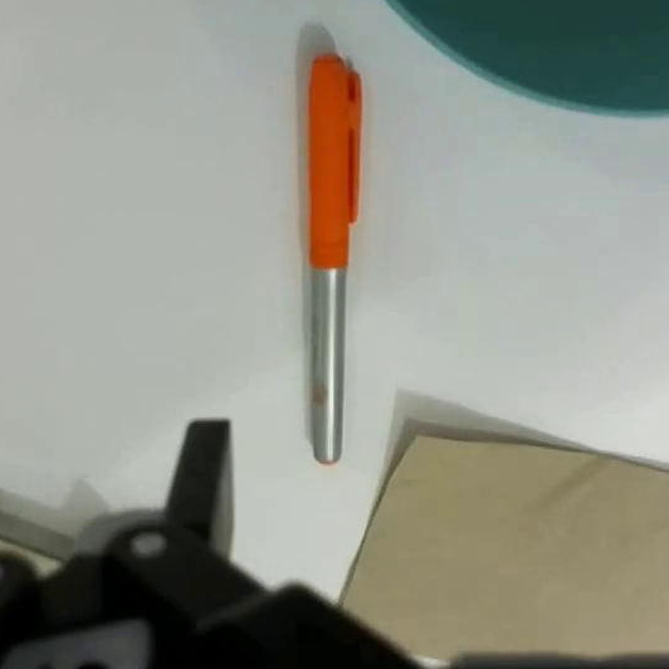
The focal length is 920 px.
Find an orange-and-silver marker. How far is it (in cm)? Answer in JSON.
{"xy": [332, 81], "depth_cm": 27.0}
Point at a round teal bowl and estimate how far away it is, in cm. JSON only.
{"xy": [629, 3], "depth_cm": 25.4}
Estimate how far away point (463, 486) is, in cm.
34.3
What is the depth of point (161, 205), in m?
0.296
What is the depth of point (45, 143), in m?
0.287
